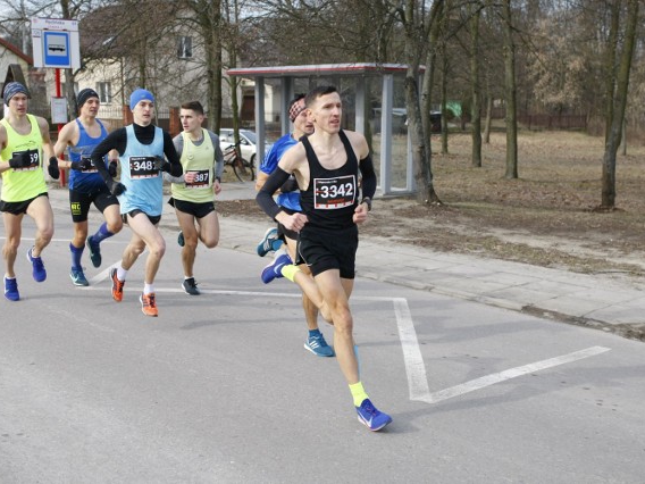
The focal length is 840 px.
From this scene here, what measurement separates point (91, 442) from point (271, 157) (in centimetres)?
319

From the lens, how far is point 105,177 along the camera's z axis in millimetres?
7443

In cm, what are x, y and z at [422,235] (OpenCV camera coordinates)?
(149, -9, 1253)

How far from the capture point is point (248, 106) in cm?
6530

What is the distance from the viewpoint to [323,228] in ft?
16.9

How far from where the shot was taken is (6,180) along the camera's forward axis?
7.82 meters

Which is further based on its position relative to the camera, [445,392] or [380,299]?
[380,299]

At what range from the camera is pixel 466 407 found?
205 inches

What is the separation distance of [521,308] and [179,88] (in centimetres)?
2070

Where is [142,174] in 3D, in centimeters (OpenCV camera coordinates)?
(-158, -59, 740)

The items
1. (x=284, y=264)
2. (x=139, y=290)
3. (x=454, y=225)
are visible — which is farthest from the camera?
(x=454, y=225)

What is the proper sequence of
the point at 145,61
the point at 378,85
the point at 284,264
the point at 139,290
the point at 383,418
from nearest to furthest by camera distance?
the point at 383,418
the point at 284,264
the point at 139,290
the point at 378,85
the point at 145,61

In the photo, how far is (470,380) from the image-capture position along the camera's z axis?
5771 mm

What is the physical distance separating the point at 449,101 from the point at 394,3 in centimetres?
4438

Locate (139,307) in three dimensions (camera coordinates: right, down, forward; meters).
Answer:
(-1.71, 0.61, 7.85)

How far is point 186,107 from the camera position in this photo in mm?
7823

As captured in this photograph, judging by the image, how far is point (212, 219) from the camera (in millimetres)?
8053

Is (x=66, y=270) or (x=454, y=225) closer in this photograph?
(x=66, y=270)

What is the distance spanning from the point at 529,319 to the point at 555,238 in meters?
4.81

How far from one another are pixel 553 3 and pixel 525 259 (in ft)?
35.7

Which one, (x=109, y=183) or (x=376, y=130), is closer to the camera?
(x=109, y=183)

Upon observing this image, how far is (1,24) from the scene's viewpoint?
1175 inches

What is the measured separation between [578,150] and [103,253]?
114ft
